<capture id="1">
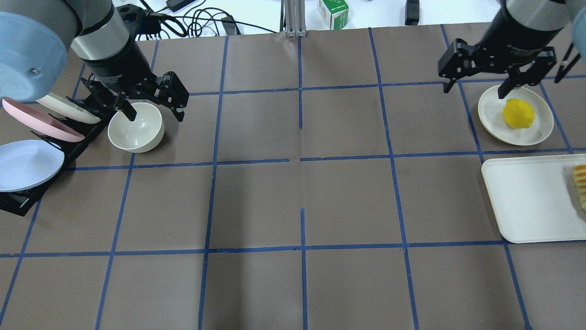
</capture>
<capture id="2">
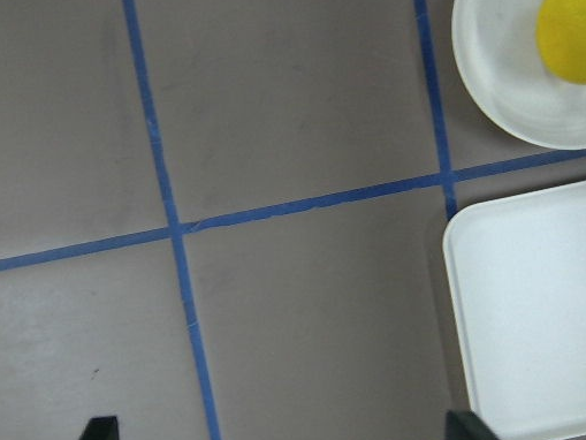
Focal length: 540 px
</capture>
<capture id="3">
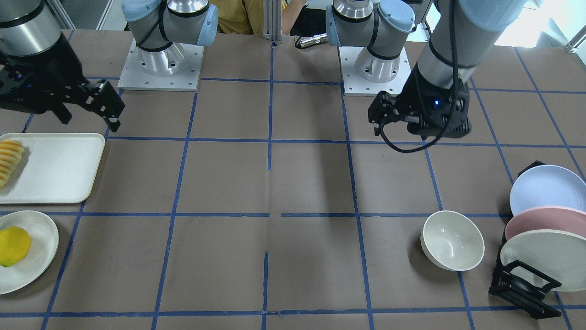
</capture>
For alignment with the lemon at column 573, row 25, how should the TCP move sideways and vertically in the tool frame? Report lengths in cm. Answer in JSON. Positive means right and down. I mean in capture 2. {"right_cm": 22.9, "down_cm": -18.1}
